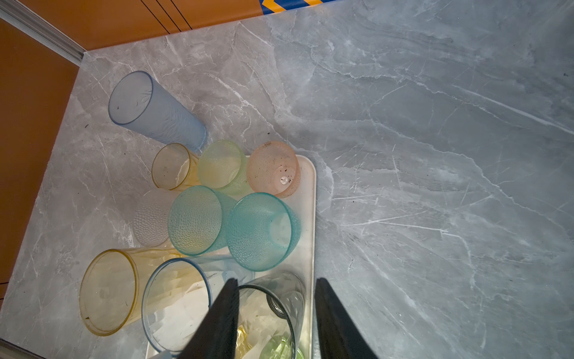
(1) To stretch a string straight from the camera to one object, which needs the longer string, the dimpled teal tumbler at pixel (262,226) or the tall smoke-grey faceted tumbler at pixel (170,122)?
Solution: the tall smoke-grey faceted tumbler
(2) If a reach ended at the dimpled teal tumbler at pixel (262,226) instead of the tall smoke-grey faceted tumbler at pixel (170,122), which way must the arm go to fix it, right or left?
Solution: left
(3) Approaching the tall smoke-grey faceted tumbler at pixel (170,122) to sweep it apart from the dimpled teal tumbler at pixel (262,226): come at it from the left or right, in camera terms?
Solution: right
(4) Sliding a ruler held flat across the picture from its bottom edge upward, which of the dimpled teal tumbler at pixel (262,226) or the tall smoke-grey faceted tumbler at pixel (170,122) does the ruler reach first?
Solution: the dimpled teal tumbler
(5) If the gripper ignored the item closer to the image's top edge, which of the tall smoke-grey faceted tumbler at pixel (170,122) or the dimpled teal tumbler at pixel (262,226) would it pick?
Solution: the dimpled teal tumbler
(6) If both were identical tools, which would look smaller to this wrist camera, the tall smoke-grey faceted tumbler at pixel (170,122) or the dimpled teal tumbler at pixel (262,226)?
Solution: the tall smoke-grey faceted tumbler
